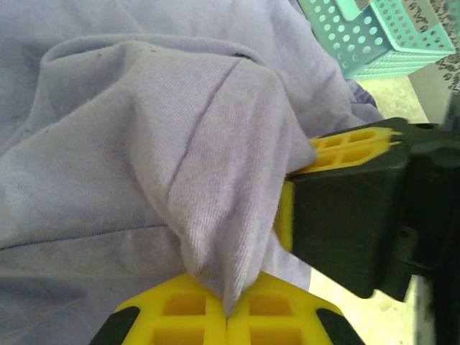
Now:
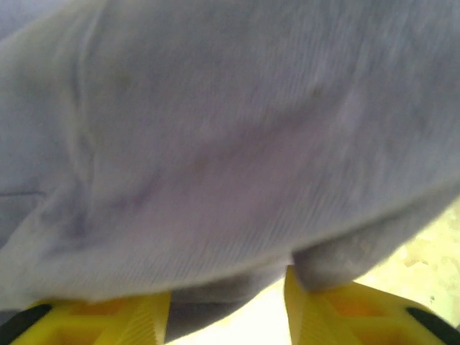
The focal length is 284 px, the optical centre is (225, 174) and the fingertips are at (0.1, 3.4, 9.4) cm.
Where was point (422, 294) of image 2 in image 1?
[393, 338]
